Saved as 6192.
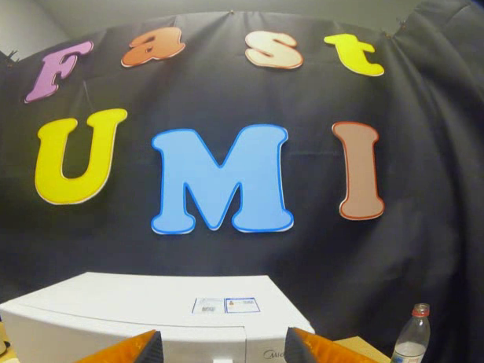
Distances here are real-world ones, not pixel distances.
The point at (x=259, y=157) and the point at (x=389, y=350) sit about 727 millimeters from each other.
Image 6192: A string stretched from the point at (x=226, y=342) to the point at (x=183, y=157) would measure 522 millimeters.
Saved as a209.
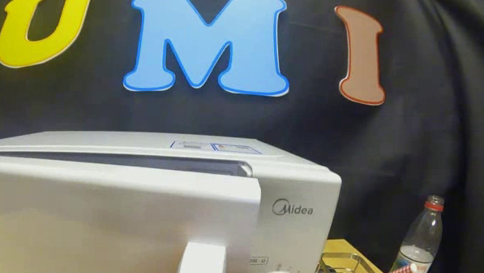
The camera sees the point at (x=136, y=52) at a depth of 530 millimeters.
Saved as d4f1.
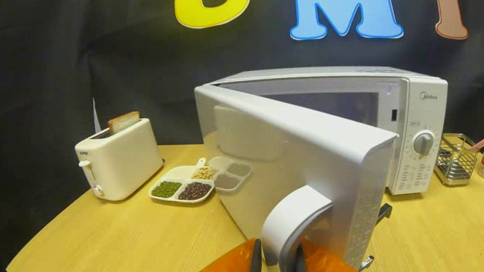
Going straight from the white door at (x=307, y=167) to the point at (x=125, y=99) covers 906 millimeters.
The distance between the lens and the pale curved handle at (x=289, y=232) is 109 millimeters.
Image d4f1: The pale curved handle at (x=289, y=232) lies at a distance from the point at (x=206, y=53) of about 737 millimeters.
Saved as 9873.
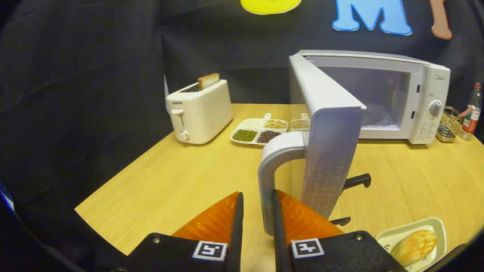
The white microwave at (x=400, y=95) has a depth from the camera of 352 millimeters.
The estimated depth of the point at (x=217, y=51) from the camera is 769 millimeters.
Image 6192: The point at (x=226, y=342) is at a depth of 189 millimeters.
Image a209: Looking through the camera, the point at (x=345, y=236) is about 579 millimeters away.
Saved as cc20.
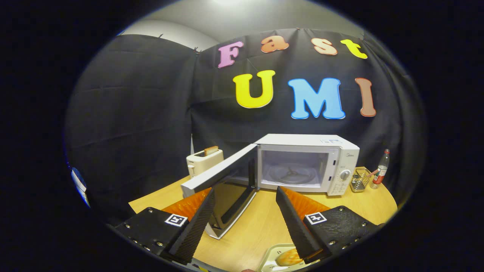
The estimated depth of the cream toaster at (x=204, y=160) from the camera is 576 millimeters.
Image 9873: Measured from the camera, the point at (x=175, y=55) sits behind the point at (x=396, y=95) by 464 millimeters.
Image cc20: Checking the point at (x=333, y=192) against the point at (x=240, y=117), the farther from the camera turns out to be the point at (x=240, y=117).
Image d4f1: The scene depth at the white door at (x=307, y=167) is 126 millimeters.
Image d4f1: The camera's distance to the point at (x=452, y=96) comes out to 522 millimeters.
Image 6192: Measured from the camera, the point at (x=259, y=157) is 636 millimeters away.
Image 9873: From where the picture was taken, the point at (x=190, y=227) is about 96 millimeters away.
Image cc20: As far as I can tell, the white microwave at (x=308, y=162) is 579 millimeters from the camera.
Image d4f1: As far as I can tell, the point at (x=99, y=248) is 341 millimeters from the camera.
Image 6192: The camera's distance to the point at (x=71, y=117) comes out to 657 millimeters.
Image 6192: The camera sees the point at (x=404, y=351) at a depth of 248 millimeters.
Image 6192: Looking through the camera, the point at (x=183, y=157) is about 634 millimeters away.
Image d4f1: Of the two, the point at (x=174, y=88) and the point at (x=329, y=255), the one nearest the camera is the point at (x=329, y=255).
